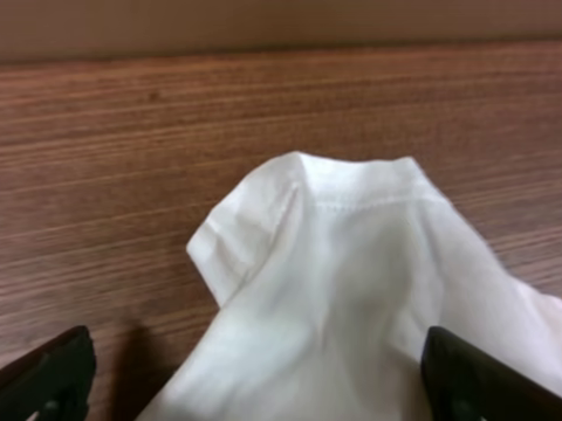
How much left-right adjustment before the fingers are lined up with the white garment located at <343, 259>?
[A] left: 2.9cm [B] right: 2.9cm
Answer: B
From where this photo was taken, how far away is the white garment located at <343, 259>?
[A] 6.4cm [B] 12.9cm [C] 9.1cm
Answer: B
